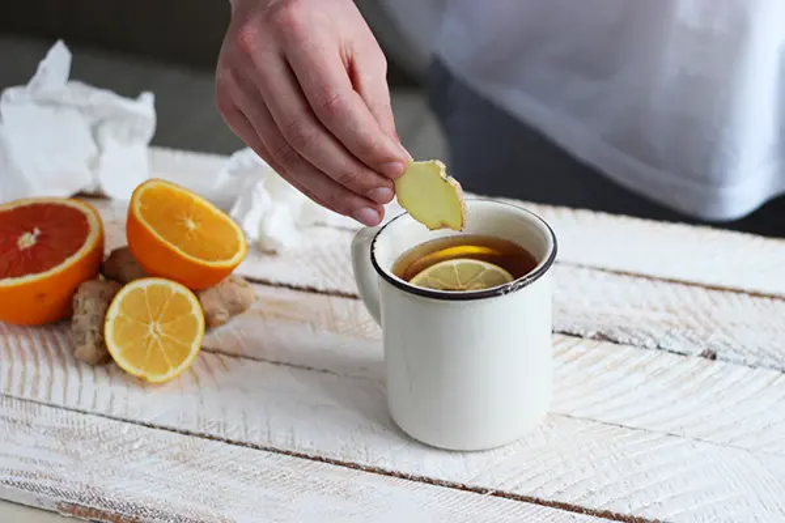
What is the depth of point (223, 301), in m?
0.897
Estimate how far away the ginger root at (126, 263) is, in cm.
90.4
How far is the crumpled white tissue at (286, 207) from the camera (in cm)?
96.8
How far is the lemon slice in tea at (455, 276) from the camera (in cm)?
79.9
